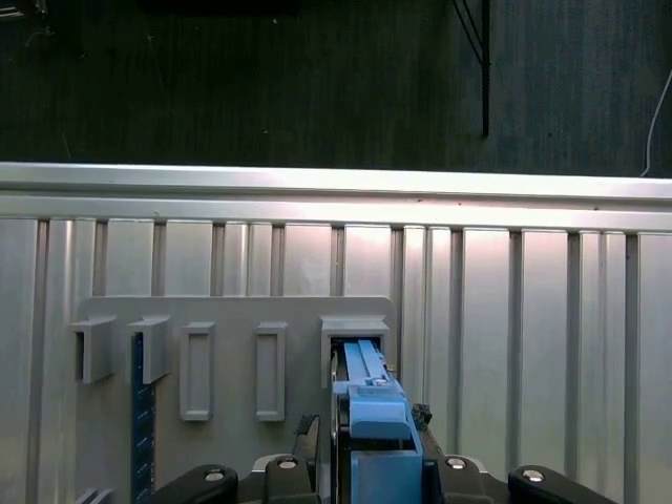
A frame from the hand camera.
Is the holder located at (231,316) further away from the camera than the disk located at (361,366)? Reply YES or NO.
YES

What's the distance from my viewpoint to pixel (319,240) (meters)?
0.277 m

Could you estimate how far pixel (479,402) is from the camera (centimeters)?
27.5 cm

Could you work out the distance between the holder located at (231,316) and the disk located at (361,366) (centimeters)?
11.9 cm

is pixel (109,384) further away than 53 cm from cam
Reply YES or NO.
NO

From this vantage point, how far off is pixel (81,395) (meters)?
0.267 m

